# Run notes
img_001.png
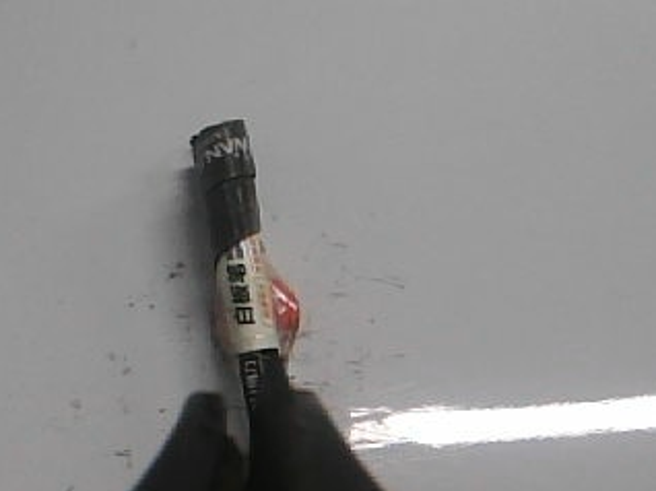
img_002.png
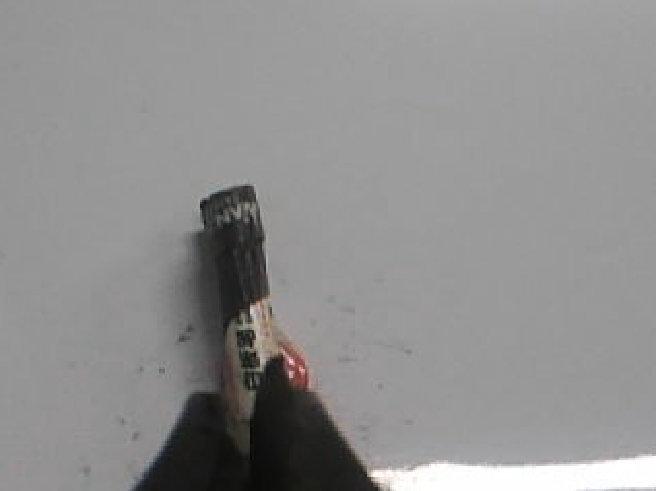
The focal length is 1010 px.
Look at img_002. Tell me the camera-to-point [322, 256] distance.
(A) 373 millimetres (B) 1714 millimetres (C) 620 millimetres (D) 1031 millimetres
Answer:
A
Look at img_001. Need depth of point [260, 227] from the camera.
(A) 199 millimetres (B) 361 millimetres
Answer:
B
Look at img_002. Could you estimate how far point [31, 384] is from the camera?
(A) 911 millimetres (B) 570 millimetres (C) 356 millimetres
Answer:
C
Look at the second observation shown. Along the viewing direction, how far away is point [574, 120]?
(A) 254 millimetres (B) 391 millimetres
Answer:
B
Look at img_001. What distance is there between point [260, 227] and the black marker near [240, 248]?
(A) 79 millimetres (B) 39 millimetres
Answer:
B
